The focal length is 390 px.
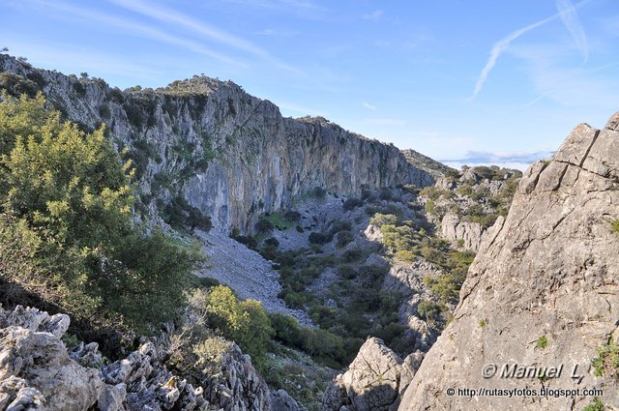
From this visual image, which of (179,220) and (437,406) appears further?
(179,220)

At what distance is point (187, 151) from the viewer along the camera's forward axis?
53750 mm

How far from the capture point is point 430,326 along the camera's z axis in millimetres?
34312

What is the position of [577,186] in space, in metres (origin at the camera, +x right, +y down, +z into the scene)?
(7.08, -0.51, 10.28)

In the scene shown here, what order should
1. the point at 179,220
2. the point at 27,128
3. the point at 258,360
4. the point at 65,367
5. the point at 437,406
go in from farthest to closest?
the point at 179,220, the point at 258,360, the point at 27,128, the point at 437,406, the point at 65,367

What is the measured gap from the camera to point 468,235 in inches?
2121

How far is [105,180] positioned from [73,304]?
540 cm

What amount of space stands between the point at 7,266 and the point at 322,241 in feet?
200

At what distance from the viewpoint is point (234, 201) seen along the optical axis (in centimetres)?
6366

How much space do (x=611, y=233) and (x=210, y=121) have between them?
58.2 m

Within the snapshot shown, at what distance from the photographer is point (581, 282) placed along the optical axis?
9.74 metres

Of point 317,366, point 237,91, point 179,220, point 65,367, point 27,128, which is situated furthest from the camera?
point 237,91

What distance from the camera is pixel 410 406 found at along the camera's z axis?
12.2m

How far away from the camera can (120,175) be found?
577 inches

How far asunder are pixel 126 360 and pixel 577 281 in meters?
11.0

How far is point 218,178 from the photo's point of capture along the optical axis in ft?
191

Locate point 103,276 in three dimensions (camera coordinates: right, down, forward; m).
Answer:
(-6.71, 2.31, 12.73)

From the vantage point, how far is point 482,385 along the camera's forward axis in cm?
1070

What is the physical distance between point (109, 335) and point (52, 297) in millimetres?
1782

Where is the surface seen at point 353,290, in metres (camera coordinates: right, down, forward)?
(5.12, 9.91, 45.38)

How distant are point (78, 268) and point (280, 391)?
38.3ft

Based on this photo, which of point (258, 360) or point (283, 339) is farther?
point (283, 339)

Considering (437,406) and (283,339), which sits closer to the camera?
(437,406)
